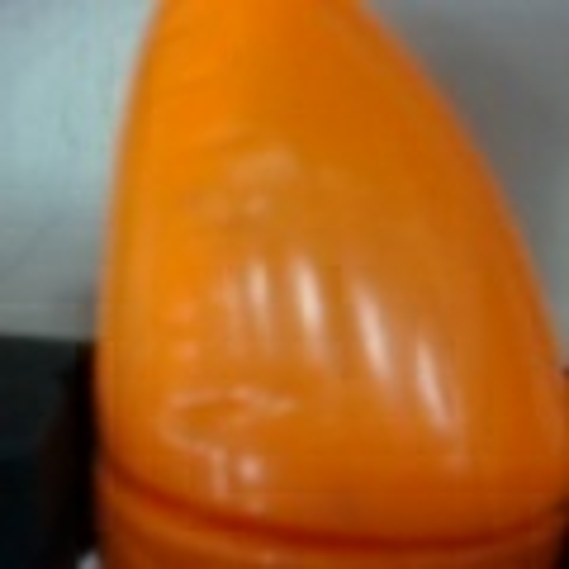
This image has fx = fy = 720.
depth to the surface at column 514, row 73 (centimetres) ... 9
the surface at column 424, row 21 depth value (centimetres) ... 9
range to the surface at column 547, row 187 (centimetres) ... 9
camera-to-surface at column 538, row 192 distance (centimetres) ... 9
